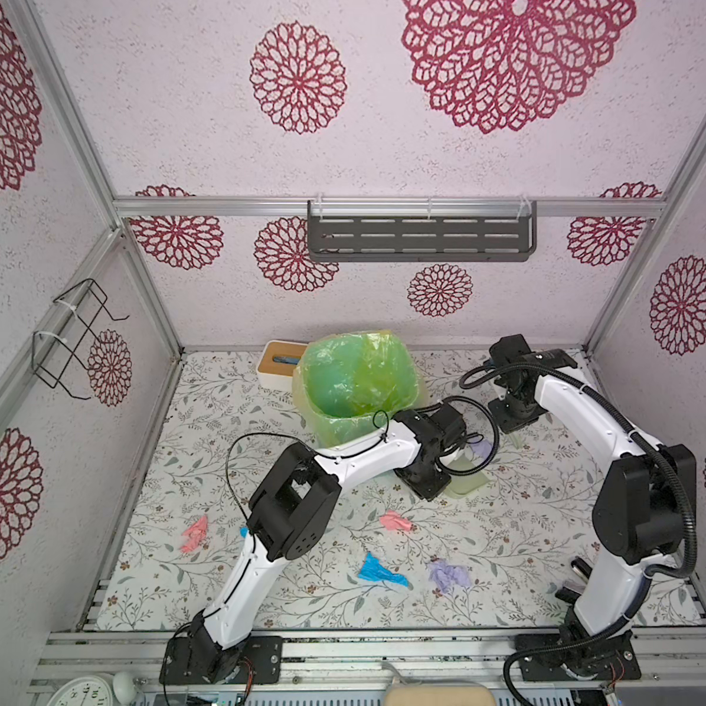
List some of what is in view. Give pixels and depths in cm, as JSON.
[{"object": "purple paper scrap", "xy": [445, 574], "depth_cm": 83.7}, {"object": "pink paper scrap", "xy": [391, 520], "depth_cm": 90.6}, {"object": "blue paper scrap", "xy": [371, 568], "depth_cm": 86.1}, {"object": "white wooden-top tissue box", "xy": [277, 361], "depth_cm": 114.0}]
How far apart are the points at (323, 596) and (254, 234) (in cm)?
78.6
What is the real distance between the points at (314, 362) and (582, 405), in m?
0.482
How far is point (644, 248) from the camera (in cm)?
101.5
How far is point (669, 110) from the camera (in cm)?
82.1
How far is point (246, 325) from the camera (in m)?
1.212
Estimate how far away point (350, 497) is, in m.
0.952
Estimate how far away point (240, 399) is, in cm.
112.4
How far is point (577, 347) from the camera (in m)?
1.259
